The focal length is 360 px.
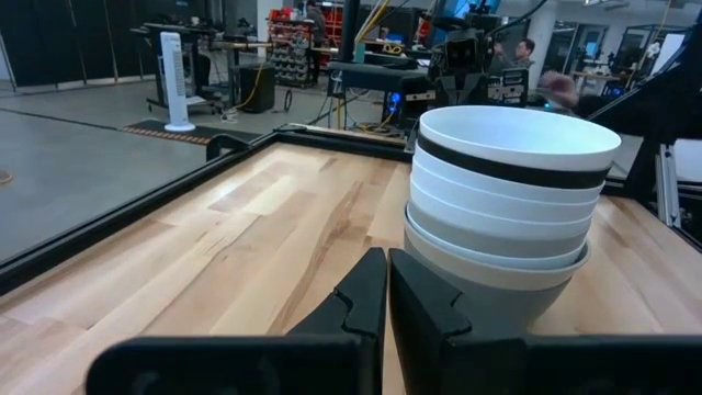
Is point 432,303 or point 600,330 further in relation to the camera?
point 600,330

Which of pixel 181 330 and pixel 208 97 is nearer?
pixel 181 330

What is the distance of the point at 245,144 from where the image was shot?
592 mm

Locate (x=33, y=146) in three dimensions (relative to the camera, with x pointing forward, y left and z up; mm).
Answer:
(2527, 2309, 392)

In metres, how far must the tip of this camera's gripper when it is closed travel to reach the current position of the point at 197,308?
0.247

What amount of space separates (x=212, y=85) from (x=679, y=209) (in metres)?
4.028

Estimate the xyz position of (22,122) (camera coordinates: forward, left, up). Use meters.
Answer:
(2.921, 2.757, 0.653)

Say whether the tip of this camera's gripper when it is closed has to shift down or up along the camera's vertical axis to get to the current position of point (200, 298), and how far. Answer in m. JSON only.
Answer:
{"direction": "down", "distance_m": 0.066}

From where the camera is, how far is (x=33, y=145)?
2546 mm

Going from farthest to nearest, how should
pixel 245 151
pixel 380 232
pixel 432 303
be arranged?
pixel 245 151
pixel 380 232
pixel 432 303

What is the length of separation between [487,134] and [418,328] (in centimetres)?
29.9

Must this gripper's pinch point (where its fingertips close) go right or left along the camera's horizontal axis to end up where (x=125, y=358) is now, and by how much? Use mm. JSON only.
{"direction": "left", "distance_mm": 33}

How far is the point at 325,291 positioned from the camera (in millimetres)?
327

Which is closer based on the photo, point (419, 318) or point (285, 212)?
point (419, 318)

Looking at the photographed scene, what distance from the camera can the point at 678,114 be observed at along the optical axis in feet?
1.926

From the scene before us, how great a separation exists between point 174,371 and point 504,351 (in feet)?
0.116

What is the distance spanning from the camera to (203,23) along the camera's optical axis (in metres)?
3.665

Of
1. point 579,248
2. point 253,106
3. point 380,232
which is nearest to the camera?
point 579,248

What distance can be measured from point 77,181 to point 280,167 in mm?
2238

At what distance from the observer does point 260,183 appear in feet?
1.625

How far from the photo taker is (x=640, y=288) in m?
0.354

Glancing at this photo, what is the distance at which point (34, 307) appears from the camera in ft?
0.941

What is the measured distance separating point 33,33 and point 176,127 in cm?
193.8

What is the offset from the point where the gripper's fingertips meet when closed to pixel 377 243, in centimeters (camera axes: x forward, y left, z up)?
(28.5, -1.6, -2.8)

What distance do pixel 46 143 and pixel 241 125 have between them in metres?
1.410

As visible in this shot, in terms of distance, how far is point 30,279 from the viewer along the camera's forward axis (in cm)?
31.2

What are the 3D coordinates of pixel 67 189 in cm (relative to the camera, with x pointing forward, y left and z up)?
(205.5, 167.8, 6.9)
